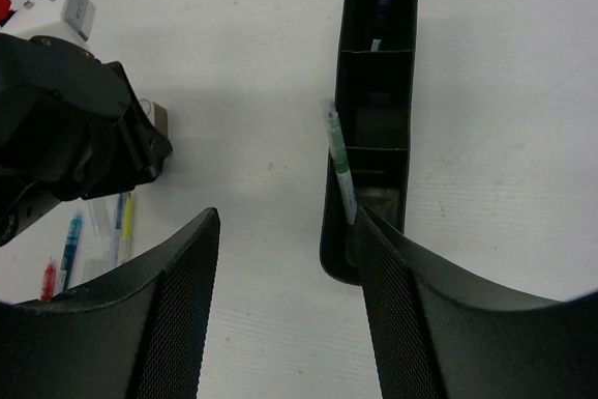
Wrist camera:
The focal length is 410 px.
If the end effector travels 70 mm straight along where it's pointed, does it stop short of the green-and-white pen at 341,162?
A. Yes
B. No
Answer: A. Yes
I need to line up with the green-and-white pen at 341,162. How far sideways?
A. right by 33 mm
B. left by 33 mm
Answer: A. right by 33 mm
